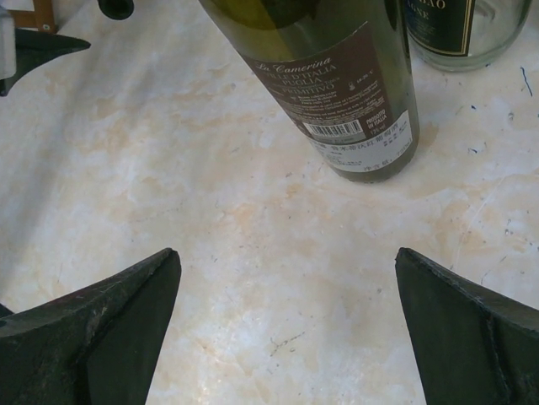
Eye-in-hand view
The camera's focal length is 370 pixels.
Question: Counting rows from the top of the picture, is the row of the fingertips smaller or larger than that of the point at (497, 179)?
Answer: larger

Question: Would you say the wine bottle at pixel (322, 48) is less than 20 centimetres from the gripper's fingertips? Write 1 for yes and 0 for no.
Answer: 1

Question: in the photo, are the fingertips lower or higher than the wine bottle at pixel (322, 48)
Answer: lower

